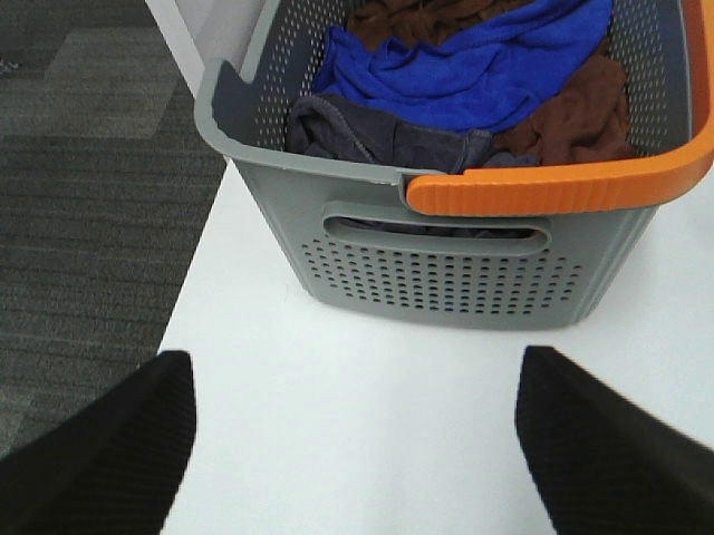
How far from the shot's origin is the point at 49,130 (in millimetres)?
1655

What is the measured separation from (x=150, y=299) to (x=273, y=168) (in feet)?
3.659

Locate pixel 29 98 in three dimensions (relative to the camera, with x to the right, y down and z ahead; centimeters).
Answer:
(-102.5, -45.6, 175.2)

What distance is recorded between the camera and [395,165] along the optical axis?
431mm

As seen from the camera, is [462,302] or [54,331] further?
[54,331]

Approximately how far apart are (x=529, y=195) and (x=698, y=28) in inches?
5.16

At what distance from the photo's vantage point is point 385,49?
504 mm

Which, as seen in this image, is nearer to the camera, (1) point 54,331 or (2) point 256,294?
(2) point 256,294

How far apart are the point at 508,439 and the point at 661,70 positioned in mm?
250

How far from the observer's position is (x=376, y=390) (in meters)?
0.394

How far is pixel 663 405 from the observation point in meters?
0.364

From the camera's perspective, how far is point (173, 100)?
1.643m

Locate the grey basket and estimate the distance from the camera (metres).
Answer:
(469, 269), 0.328 metres

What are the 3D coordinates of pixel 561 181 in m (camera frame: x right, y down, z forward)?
(0.090, -0.027, 0.240)

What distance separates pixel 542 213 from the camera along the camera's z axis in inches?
10.10

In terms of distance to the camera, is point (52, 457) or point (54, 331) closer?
point (52, 457)

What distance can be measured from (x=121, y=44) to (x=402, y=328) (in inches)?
69.87

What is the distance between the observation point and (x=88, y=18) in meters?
1.932
